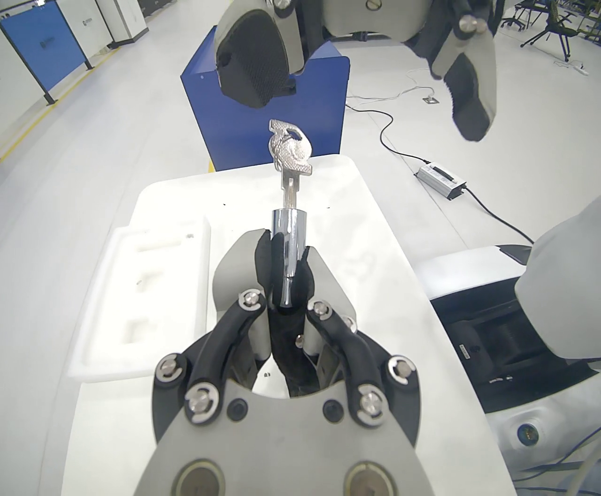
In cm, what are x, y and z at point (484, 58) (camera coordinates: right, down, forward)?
(9.6, -9.4, 9.8)

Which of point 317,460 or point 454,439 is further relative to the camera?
point 454,439

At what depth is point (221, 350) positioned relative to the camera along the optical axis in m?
0.073

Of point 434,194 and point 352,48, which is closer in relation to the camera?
point 434,194

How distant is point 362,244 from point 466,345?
0.500m

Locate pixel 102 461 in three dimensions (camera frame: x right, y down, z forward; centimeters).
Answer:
(-26.2, 29.6, 28.1)

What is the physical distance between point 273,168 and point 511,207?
1.514m

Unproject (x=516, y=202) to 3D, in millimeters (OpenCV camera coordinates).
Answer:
(1392, -298, 1276)

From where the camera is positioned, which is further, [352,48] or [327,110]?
[352,48]

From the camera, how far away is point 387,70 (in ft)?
8.174

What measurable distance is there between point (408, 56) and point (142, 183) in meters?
3.529

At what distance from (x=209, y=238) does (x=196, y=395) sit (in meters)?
0.460

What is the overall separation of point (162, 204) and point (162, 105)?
2.500m

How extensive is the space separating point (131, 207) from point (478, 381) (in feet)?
6.314

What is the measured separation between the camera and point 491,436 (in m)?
0.265

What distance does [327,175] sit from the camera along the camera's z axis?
593 millimetres

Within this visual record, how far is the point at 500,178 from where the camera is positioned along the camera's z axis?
4.612 feet

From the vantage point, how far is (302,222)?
123 millimetres

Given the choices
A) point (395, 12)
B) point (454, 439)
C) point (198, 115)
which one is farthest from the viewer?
point (198, 115)

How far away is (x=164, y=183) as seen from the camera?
62.5 centimetres

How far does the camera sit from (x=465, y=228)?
1.193 meters

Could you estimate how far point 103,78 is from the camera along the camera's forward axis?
3.169m

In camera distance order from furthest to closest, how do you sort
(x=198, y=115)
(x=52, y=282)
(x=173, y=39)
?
(x=173, y=39)
(x=52, y=282)
(x=198, y=115)
